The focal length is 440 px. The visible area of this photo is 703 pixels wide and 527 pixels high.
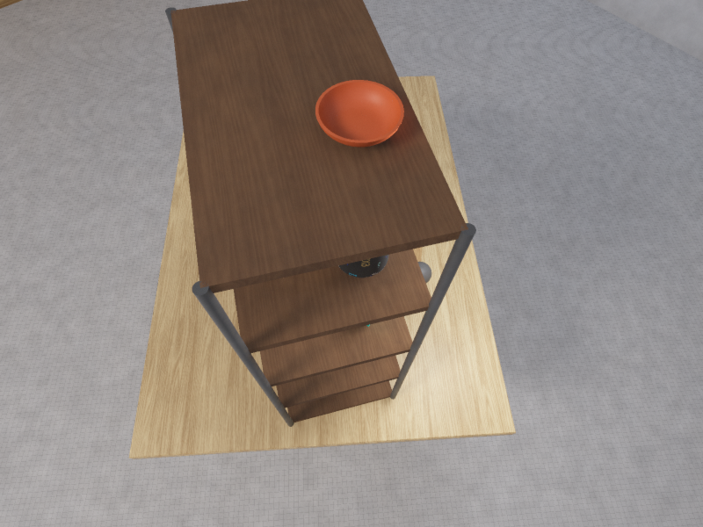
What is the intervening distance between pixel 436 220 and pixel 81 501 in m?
1.814

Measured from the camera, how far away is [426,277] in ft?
3.369

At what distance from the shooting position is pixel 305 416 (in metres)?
0.904

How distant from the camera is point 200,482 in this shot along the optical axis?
1.601 m

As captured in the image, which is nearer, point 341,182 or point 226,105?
point 341,182

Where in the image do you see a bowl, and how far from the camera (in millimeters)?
(359, 112), 426 millimeters

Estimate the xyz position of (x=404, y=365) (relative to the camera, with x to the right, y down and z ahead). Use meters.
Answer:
(0.087, 0.167, 0.718)

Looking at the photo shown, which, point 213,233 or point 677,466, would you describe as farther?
point 677,466

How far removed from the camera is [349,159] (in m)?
0.402

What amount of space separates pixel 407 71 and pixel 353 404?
234.1cm

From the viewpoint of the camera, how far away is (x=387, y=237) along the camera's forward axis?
1.189 feet

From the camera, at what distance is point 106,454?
164.2 cm

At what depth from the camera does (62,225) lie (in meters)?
2.127

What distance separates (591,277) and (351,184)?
1.990 metres

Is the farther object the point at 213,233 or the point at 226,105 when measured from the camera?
the point at 226,105

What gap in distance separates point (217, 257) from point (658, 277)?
228.1 cm

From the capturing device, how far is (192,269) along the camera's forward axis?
1.081 metres

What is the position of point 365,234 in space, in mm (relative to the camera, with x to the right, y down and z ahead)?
(12, -24, 364)
